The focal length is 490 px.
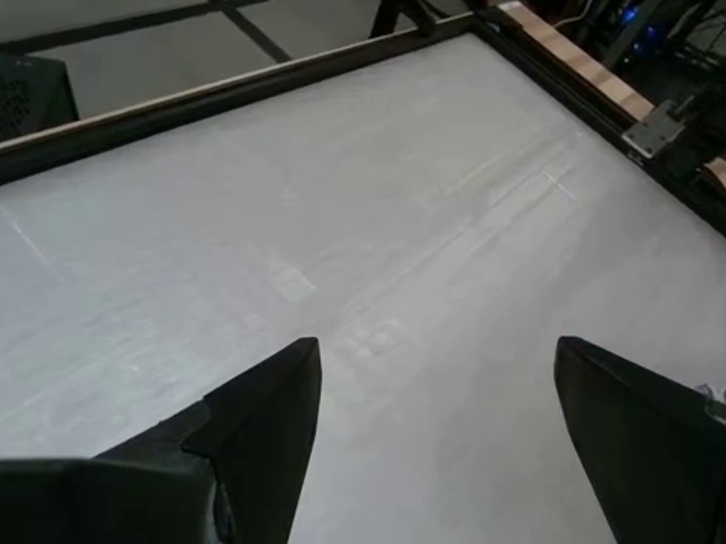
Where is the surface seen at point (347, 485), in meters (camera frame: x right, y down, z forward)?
(-0.011, 0.152, 0.347)

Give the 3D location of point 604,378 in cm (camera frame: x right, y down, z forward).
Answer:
(4.2, 1.9, 8.2)

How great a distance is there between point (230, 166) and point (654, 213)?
54.3 cm

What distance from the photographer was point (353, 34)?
231.3 cm

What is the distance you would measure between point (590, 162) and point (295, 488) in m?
0.69

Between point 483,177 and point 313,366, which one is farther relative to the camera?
point 483,177

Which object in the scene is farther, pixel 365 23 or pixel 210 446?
pixel 365 23

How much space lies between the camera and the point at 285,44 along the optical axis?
6.964ft

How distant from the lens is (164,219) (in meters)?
0.43

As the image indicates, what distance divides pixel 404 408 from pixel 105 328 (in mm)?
233

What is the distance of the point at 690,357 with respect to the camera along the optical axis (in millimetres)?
504

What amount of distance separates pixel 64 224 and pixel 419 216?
0.32 m

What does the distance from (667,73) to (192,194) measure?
9.636 feet

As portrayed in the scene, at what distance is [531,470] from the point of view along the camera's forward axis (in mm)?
387

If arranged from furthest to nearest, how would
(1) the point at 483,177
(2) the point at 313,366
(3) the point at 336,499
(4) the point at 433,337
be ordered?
(1) the point at 483,177, (4) the point at 433,337, (3) the point at 336,499, (2) the point at 313,366

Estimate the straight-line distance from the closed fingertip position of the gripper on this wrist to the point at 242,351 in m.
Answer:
0.30

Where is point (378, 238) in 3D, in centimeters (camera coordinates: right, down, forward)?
(1.6, -3.3, 48.4)

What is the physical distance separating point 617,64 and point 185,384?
8.296ft

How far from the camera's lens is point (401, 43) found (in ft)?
2.24

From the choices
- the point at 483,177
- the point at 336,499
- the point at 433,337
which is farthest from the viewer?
the point at 483,177

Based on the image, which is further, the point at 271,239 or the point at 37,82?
the point at 37,82

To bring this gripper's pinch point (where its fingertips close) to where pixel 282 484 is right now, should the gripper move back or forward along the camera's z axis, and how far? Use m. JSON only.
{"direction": "back", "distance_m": 0.026}

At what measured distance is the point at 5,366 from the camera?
337 mm

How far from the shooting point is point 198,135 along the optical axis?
1.631 feet

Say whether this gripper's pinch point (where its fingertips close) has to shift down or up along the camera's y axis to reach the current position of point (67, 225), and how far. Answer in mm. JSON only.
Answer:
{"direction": "up", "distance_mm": 57}

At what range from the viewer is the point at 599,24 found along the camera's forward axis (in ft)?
7.92

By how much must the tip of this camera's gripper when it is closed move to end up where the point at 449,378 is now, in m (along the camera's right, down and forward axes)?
(0.058, 0.072, 0.308)
